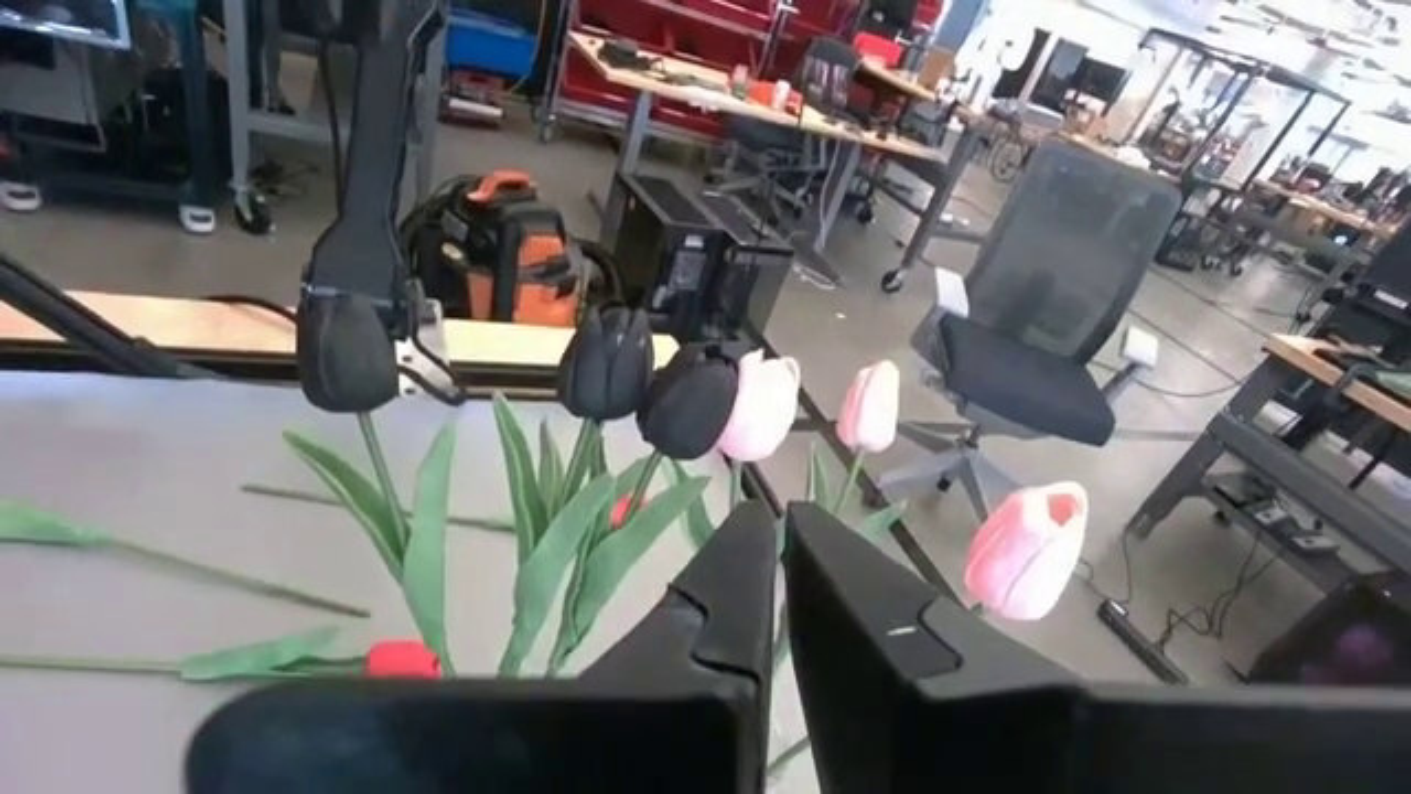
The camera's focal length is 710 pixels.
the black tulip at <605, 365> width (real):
3.4 cm
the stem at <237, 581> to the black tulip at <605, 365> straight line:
39.6 cm
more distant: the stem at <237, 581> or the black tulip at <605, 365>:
the stem
